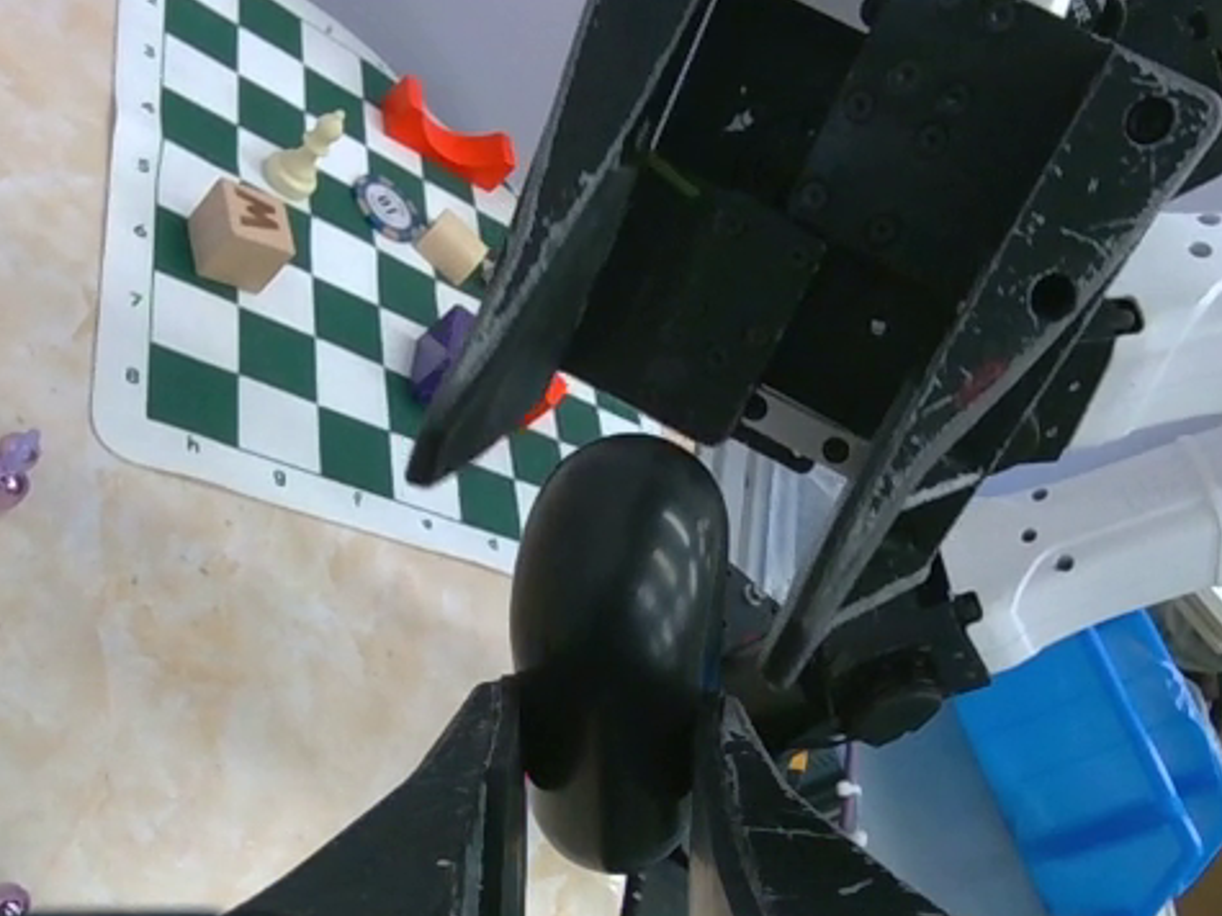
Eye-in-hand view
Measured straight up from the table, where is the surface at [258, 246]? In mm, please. Roughly 30 mm.
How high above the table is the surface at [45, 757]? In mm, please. Roughly 0 mm.
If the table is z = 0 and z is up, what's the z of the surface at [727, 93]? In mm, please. Roughly 261 mm.
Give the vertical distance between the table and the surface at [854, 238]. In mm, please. Roughly 267 mm.
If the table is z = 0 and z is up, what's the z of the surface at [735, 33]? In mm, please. Roughly 268 mm.
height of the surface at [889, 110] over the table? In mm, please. Roughly 285 mm.
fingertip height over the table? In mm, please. Roughly 234 mm.
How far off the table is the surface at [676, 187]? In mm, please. Roughly 245 mm.
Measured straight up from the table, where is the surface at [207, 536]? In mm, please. Roughly 0 mm.
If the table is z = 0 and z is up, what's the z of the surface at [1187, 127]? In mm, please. Roughly 323 mm.
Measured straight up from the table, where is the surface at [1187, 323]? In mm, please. Roughly 294 mm.
